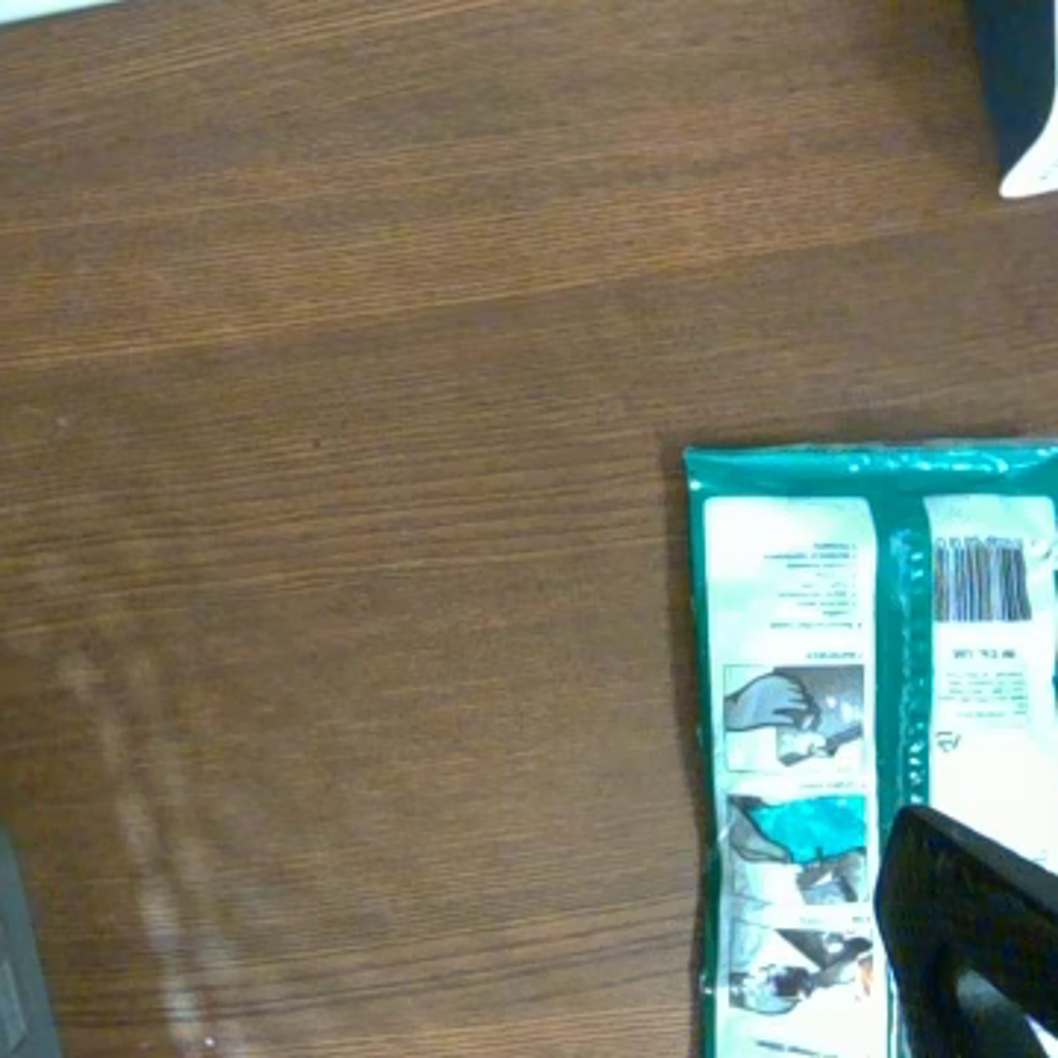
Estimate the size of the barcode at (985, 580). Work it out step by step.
Actual size ≈ 3.3 cm
Endpoints: (936, 580), (1024, 580)
Size in the image = 1024 − 936 = 88 px
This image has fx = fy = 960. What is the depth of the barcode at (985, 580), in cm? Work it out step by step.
Distance from the camera = focal length × actual size / size in the image = 960 × 3.3 / 88 = 36.0 cm
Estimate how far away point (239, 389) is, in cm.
38.6
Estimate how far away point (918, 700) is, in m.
0.346
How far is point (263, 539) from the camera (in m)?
0.383
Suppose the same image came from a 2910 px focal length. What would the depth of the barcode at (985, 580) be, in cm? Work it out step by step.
Distance from the camera = focal length × actual size / size in the image = 2910 × 3.3 / 88 = 109.1 cm
